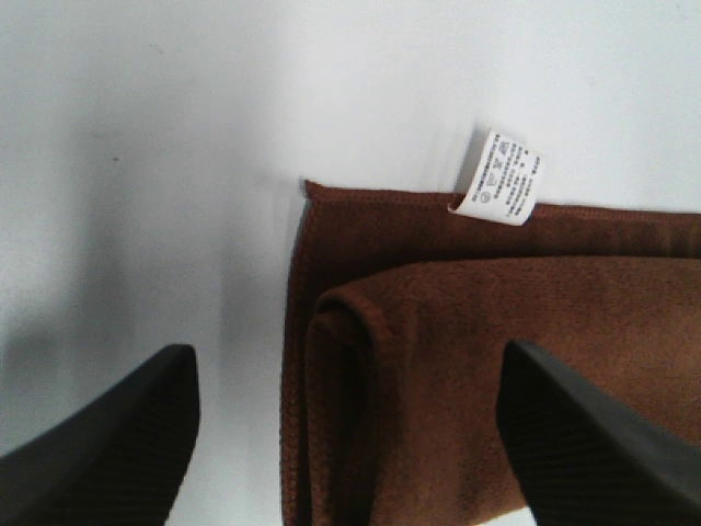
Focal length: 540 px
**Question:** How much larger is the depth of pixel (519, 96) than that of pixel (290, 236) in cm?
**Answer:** 3.7 cm

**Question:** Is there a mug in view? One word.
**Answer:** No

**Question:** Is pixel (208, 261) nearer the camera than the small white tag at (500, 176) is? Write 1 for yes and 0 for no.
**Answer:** 1

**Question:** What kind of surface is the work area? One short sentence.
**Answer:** It's a plain, smooth, light grey or white surface.

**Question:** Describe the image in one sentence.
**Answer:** A brown cloth with a white printed care label lies partly folded over on a pale surface, with two dark gripper fingers at the bottom of the view.

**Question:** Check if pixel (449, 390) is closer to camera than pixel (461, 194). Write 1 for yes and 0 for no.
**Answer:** 1

